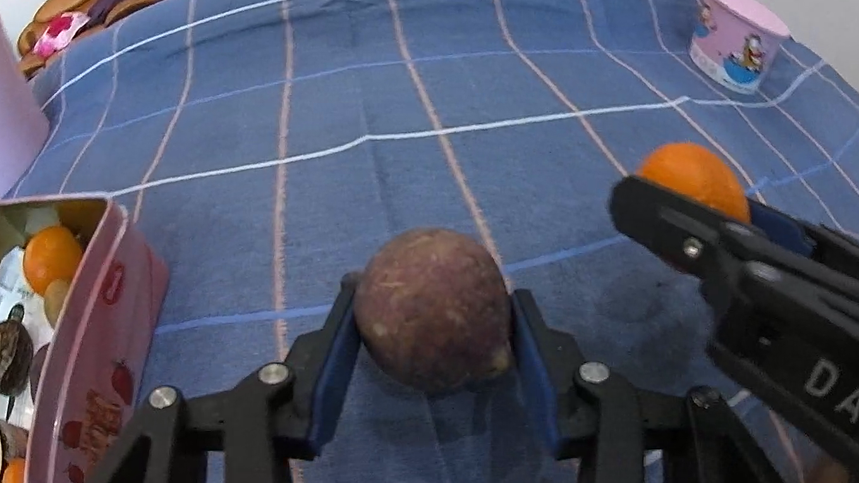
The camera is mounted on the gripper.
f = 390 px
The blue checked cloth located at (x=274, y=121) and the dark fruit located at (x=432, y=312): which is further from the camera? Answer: the blue checked cloth
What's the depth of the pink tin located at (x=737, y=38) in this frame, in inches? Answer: 10in
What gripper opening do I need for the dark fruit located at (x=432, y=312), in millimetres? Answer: 41mm
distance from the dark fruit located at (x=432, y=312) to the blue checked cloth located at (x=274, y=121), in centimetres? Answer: 18cm
